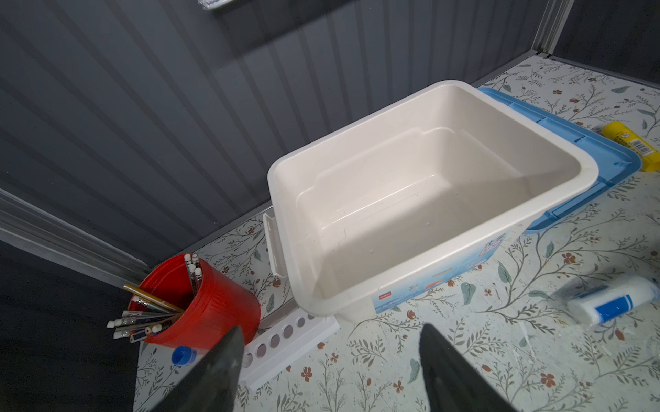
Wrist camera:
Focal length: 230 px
(1) does the gripper need to shift left to line up with the yellow stick seen at x=145, y=295
Return a boolean.
Solution: true
(2) How big is the sideways gap from the hand to the white bin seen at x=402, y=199, and which way?
Solution: right: 5.9 inches
(3) If the gripper moves 10 inches in the direction it points, is it still short of the yellow stick seen at x=145, y=295, or not? Return a boolean.
Solution: false
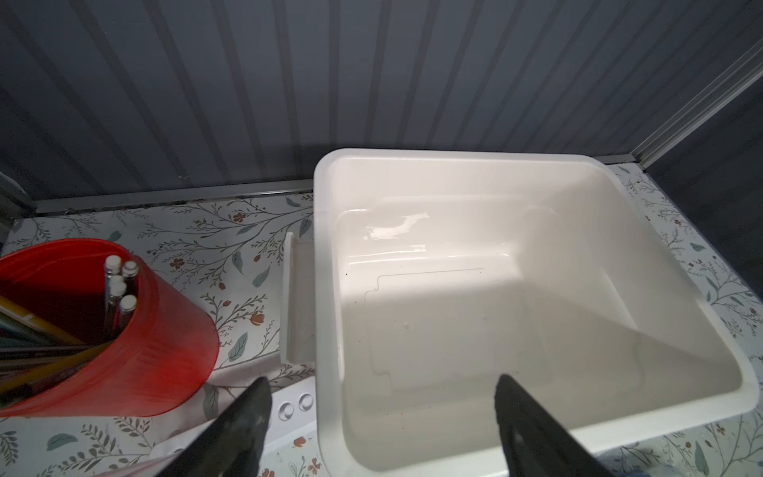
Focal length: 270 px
(4) does the gripper need to shift left to line up with the white bin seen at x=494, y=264
Return a boolean.
Solution: false
(5) If the gripper moves 5.5 inches in the direction it points, is it still short of the white bin, or not? Return a boolean.
Solution: true
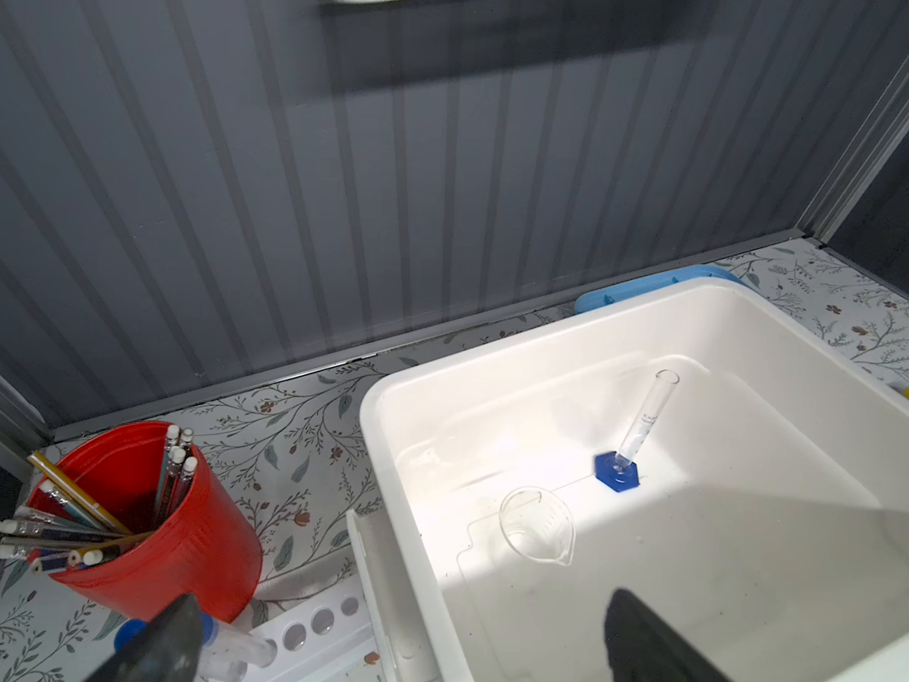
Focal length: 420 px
(6) does the gripper need to shift left to line up with the red cup
Return a boolean.
Solution: true
(7) If the gripper moves 10 inches in the direction it points, is it still short of the white plastic storage bin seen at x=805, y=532, or not? Return a boolean.
Solution: false
